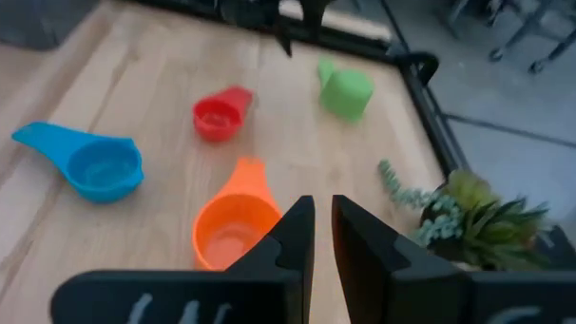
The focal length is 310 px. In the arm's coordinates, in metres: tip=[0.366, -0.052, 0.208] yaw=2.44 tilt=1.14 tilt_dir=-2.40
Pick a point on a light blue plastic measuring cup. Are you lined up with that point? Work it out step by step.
Light blue plastic measuring cup: at (96, 159)
Spot straight below the gripper: below the picture
Offset right in the picture ~ -0.166 m
Offset up in the picture ~ 0.148 m
Picture right, in the arm's axes = (cos(yaw), sin(yaw)) = (cos(2.44), sin(2.44)) = (-0.764, 0.645)
Picture up, in the arm's axes = (-sin(yaw), cos(yaw)) = (-0.645, -0.764)
Move = offset right * picture right + offset up * picture up = -0.166 * (-0.764, 0.645) + 0.148 * (-0.645, -0.764) = (0.031, -0.220) m
Target = tip + move = (0.366, -0.052) + (0.031, -0.220) = (0.397, -0.272) m
Length of the move = sqrt(0.031**2 + (-0.220)**2) = 0.222 m
Lined up (within 0.02 m)? 0.222 >= 0.02, so no
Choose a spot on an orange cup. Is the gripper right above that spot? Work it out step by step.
Orange cup: at (240, 214)
Spot straight below the gripper: below the picture
Offset right in the picture ~ -0.014 m
Offset up in the picture ~ 0.107 m
Picture right, in the arm's axes = (cos(yaw), sin(yaw)) = (cos(2.44), sin(2.44)) = (-0.764, 0.645)
Picture up, in the arm's axes = (-sin(yaw), cos(yaw)) = (-0.645, -0.764)
Move = offset right * picture right + offset up * picture up = -0.014 * (-0.764, 0.645) + 0.107 * (-0.645, -0.764) = (-0.058, -0.091) m
Target = tip + move = (0.366, -0.052) + (-0.058, -0.091) = (0.308, -0.143) m
Length of the move = sqrt((-0.058)**2 + (-0.091)**2) = 0.108 m
Lined up (within 0.02 m)? 0.108 >= 0.02, so no
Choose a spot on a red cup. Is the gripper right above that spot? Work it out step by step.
Red cup: at (219, 111)
Spot straight below the gripper: below the picture
Offset right in the picture ~ -0.060 m
Offset up in the picture ~ 0.251 m
Picture right, in the arm's axes = (cos(yaw), sin(yaw)) = (cos(2.44), sin(2.44)) = (-0.764, 0.645)
Picture up, in the arm's axes = (-sin(yaw), cos(yaw)) = (-0.645, -0.764)
Move = offset right * picture right + offset up * picture up = -0.060 * (-0.764, 0.645) + 0.251 * (-0.645, -0.764) = (-0.116, -0.230) m
Target = tip + move = (0.366, -0.052) + (-0.116, -0.230) = (0.250, -0.282) m
Length of the move = sqrt((-0.116)**2 + (-0.230)**2) = 0.258 m
Lined up (within 0.02 m)? 0.258 >= 0.02, so no
